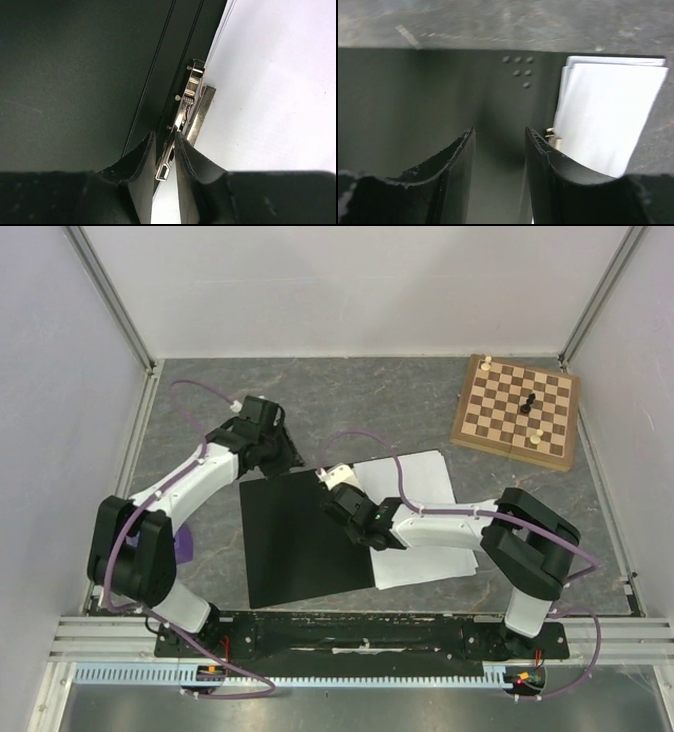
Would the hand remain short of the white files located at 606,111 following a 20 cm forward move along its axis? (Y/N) N
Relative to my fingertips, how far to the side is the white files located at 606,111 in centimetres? 16.7 cm to the right
